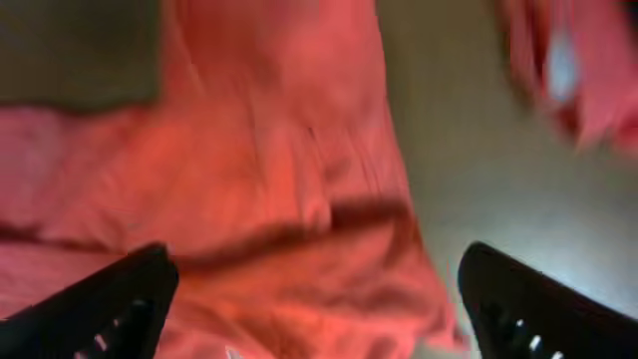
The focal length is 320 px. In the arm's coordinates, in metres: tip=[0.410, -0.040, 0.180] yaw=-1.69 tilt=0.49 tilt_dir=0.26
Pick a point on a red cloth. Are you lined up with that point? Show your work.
Red cloth: pixel (249, 174)
Where the gripper would land: (359, 223)
Offset right in the image ~ -0.100 m
Offset up in the image ~ 0.042 m
Image right, in the arm's axes = (cos(yaw), sin(yaw)) = (cos(-1.69), sin(-1.69)) = (-0.119, -0.993)
Image up, in the arm's axes = (-sin(yaw), cos(yaw)) = (0.993, -0.119)
Move = offset right * image right + offset up * image up = -0.100 * (-0.119, -0.993) + 0.042 * (0.993, -0.119) = (0.054, 0.094) m
Target = tip + move = (0.410, -0.040) + (0.054, 0.094) = (0.464, 0.054) m
Length of the move = sqrt(0.054**2 + 0.094**2) = 0.108 m
Lined up (within 0.02 m)? 0.108 >= 0.02, so no
